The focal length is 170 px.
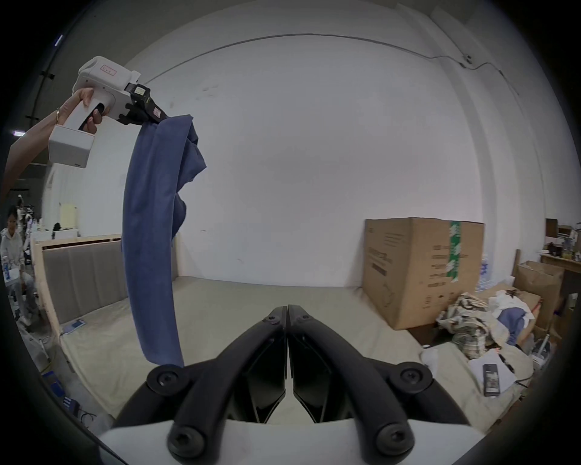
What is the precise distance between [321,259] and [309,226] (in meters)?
0.249

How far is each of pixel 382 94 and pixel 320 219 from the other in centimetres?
129.4

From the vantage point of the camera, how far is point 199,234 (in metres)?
1.305

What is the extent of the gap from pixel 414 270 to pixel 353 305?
434mm

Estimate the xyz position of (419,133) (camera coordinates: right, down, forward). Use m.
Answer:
(1.106, -0.850, 1.040)

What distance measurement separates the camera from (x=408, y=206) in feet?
3.645

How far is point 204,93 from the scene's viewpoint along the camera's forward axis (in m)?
1.247

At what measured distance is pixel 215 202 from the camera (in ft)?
4.189

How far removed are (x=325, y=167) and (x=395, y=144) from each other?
62.5cm

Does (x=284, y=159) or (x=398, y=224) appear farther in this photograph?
(x=284, y=159)

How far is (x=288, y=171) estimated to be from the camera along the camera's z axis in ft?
3.937

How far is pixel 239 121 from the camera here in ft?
3.995

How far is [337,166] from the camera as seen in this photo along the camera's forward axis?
45.56 inches

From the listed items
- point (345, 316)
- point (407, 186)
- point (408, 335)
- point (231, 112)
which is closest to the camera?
point (408, 335)

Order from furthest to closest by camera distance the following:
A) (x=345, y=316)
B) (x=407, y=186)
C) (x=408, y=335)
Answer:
(x=407, y=186) > (x=345, y=316) > (x=408, y=335)

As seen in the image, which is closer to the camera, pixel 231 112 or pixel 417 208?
pixel 417 208

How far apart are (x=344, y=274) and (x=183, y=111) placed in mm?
2186

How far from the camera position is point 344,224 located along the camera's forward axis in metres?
1.188

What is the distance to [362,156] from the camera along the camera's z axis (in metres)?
1.126

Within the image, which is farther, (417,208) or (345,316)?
(417,208)

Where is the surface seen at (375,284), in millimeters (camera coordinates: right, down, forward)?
(503, 306, 919)

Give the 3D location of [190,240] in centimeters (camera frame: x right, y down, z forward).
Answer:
(-86.2, 6.7, 131.7)

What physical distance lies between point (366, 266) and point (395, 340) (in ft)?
2.072
